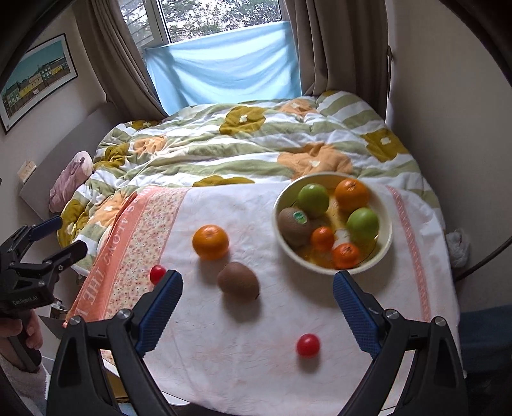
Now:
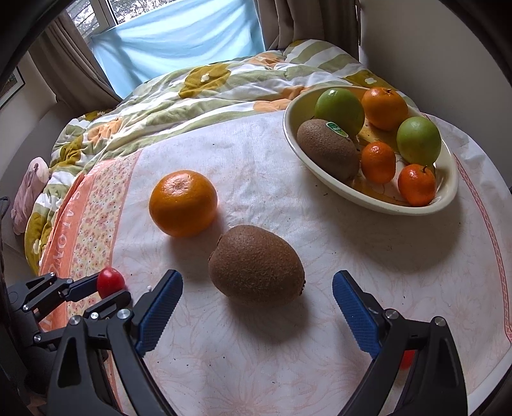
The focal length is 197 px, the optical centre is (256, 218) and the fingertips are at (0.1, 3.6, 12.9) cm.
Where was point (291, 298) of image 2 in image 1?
[250, 299]
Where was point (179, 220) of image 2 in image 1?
[206, 251]
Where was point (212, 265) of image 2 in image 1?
[218, 277]
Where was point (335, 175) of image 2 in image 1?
[291, 245]
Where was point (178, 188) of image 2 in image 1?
[209, 236]
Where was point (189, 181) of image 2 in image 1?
[215, 234]
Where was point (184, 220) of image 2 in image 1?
[209, 252]
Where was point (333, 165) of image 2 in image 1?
[291, 239]
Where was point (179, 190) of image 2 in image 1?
[209, 237]
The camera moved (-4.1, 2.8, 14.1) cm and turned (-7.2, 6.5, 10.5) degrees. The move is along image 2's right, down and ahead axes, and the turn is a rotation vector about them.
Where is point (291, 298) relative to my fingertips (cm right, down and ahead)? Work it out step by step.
Match in image 1: (250, 299)
Lens distortion: small
Without the rotation = (250, 299) rotated by (7.2, -6.5, -10.5) degrees = (240, 274)
Parallax in x = 240 - 291 = -51 px
Pixels from centre = 240 - 256 = -16 px
Depth = (focal length * move right - pixels from centre * move ahead) / parallax = (197 * (-4.1) - (-16) * 14.1) / (-51) = (-807.7 - (-225.6)) / (-51) = -582.1 / (-51) = 11.4 cm
Right of the camera ≈ 2.2 cm
Down from the camera ≈ 4.9 cm
Offset = (right, down, depth) - fingertips = (2.2, 4.9, 11.4) - (0.1, 3.6, 12.9) = (2.1, 1.3, -1.5) cm
Between the fingers? maybe
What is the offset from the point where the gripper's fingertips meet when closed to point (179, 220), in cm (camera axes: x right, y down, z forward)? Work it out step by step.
Match in image 1: (206, 251)
Lens distortion: too large to triangulate
Depth by eye ≈ 13.7 cm
Right of the camera ≈ -5.7 cm
Down from the camera ≈ 0.1 cm
Offset = (right, down, depth) - fingertips = (-5.7, 0.1, 13.7) - (0.1, 3.6, 12.9) = (-5.8, -3.5, 0.8) cm
Between the fingers? no
